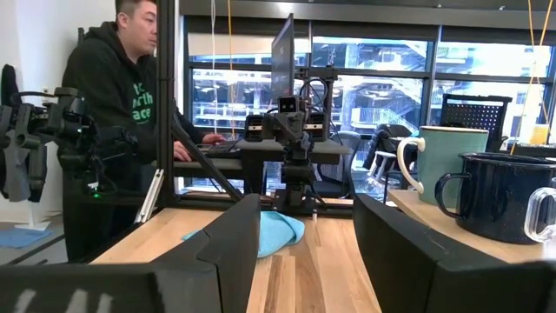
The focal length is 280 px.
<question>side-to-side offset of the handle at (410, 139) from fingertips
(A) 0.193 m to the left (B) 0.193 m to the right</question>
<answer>B</answer>
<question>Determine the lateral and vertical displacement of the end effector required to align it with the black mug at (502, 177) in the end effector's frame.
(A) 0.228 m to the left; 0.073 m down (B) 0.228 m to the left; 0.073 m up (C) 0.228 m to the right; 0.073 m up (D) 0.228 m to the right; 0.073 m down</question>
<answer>D</answer>
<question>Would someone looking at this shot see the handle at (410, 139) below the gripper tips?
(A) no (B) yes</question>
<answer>A</answer>
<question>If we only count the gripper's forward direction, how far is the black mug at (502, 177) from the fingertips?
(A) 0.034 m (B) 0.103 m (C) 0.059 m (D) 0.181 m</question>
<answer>D</answer>
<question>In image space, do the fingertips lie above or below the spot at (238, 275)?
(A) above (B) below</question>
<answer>A</answer>
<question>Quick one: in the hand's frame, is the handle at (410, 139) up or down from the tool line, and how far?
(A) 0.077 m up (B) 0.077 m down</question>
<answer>B</answer>
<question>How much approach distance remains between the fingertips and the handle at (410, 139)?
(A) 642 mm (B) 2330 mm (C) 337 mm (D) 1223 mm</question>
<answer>C</answer>
